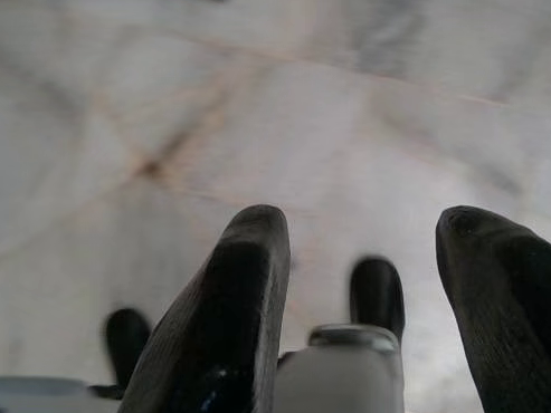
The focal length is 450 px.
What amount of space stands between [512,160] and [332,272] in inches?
12.33

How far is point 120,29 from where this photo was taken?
0.81m

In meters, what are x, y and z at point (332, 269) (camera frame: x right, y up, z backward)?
(0.083, -0.091, -0.653)

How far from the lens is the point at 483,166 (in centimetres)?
64.4

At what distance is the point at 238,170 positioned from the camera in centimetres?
68.6

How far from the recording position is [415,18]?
2.311ft

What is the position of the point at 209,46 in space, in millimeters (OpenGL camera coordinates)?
(-114, 277, -765)

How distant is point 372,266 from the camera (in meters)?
0.64

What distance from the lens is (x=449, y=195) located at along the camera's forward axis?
25.39 inches

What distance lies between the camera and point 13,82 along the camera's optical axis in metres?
0.85

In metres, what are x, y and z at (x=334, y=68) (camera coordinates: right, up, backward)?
(0.094, 0.220, -0.699)

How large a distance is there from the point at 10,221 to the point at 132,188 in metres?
0.27

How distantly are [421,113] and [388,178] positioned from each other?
114 millimetres

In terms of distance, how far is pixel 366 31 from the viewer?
70.9cm

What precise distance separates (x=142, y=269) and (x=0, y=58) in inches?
20.57

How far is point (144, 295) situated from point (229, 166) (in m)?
0.23

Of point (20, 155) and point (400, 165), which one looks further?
point (20, 155)

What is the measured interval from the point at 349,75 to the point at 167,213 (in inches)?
13.98

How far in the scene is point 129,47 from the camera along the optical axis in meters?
0.81

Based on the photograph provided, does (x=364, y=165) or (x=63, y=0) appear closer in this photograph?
(x=364, y=165)
